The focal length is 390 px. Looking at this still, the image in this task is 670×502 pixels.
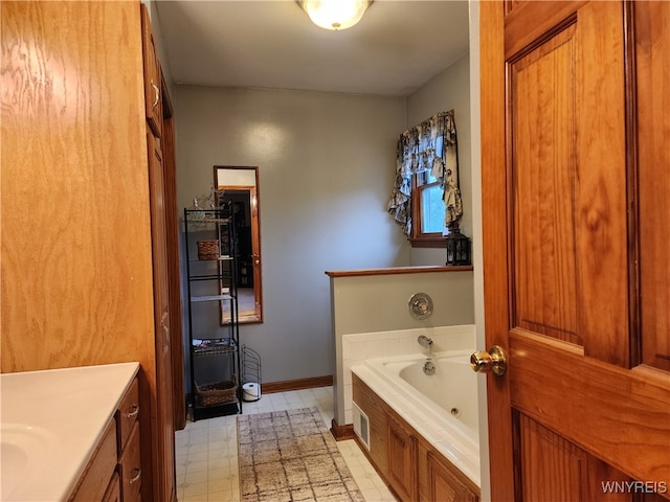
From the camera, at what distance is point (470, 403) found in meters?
2.50

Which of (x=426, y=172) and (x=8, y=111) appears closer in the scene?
(x=8, y=111)

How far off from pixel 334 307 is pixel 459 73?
6.46 ft

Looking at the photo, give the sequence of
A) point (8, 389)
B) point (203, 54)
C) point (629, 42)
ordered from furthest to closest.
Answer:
point (203, 54) > point (8, 389) > point (629, 42)

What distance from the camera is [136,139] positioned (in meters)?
1.37

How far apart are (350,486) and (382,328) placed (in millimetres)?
958

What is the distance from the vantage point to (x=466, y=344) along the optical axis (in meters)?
2.77

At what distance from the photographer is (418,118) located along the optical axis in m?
3.51

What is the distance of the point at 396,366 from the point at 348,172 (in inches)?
72.0

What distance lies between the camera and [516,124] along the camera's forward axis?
2.74ft

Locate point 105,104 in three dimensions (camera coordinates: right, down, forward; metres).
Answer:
(-0.78, -0.50, 1.33)

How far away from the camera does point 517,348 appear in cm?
85

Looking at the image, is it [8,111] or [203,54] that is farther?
[203,54]

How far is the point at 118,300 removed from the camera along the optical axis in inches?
53.7

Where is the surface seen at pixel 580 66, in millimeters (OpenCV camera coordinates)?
(419, -315, 668)

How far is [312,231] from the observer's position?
3484 mm

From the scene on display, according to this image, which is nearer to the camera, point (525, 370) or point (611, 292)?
point (611, 292)

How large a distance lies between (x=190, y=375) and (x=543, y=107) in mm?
3111

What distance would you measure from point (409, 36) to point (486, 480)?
8.37 ft

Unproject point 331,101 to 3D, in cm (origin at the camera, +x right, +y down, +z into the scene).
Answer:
(-3, -134, 352)

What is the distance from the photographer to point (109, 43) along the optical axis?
4.36 ft

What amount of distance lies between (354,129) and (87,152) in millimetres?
2596

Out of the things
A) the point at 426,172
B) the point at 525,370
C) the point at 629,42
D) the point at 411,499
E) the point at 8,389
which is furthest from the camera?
the point at 426,172
